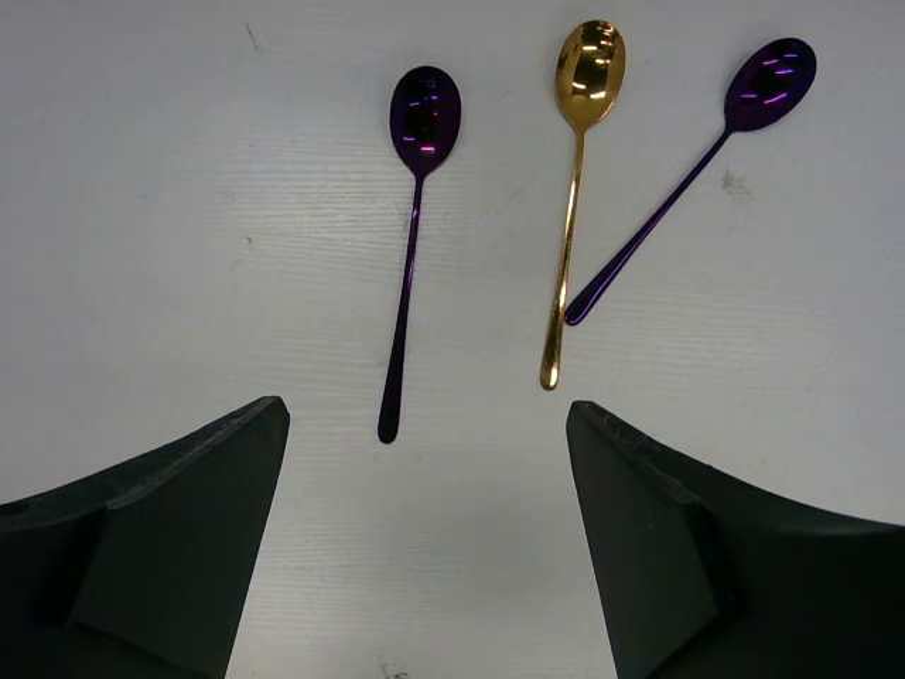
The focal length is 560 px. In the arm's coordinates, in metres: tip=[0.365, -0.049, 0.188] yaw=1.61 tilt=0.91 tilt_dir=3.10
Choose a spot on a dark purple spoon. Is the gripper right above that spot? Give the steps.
Dark purple spoon: at (774, 78)
Where the gripper would land: (407, 384)
Gap right in the image ~ 0.206 m
Gap up in the image ~ 0.174 m
Image right, in the arm's axes = (cos(yaw), sin(yaw)) = (cos(1.61), sin(1.61)) = (-0.039, 0.999)
Image up, in the arm's axes = (-sin(yaw), cos(yaw)) = (-0.999, -0.039)
Move = gap right * image right + gap up * image up = 0.206 * (-0.039, 0.999) + 0.174 * (-0.999, -0.039) = (-0.182, 0.199) m
Goal = tip + move = (0.365, -0.049) + (-0.182, 0.199) = (0.183, 0.150) m
Length of the move = sqrt((-0.182)**2 + 0.199**2) = 0.270 m
Lined up (within 0.02 m)? 0.270 >= 0.02, so no
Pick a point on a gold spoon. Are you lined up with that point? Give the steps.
Gold spoon: at (591, 57)
Where the gripper would land: (407, 384)
Gap right in the image ~ 0.099 m
Gap up in the image ~ 0.179 m
Image right, in the arm's axes = (cos(yaw), sin(yaw)) = (cos(1.61), sin(1.61)) = (-0.039, 0.999)
Image up, in the arm's axes = (-sin(yaw), cos(yaw)) = (-0.999, -0.039)
Move = gap right * image right + gap up * image up = 0.099 * (-0.039, 0.999) + 0.179 * (-0.999, -0.039) = (-0.183, 0.092) m
Goal = tip + move = (0.365, -0.049) + (-0.183, 0.092) = (0.182, 0.043) m
Length of the move = sqrt((-0.183)**2 + 0.092**2) = 0.205 m
Lined up (within 0.02 m)? 0.205 >= 0.02, so no
